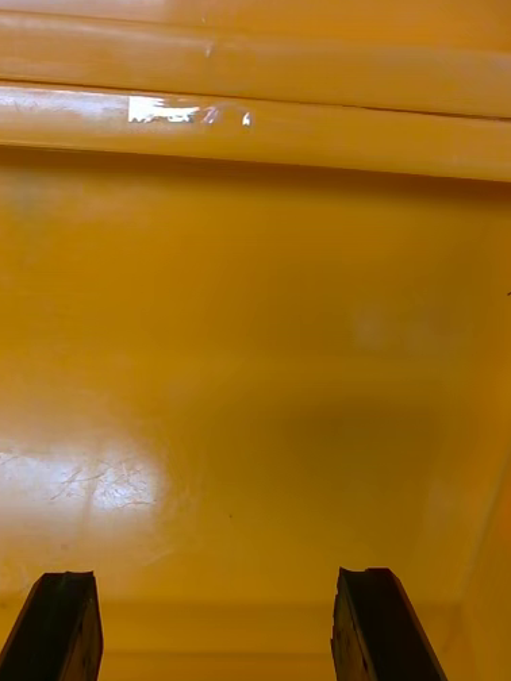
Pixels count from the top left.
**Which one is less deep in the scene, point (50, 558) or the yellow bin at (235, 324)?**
Going with the yellow bin at (235, 324).

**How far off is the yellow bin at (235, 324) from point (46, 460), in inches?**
approx 4.3 in

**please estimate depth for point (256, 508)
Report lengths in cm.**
Approximately 26.2 cm.

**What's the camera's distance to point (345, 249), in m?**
Roughly 0.217 m.

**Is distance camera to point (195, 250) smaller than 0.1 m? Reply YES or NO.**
NO

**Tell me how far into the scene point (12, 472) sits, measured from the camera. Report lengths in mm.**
Approximately 241 mm.

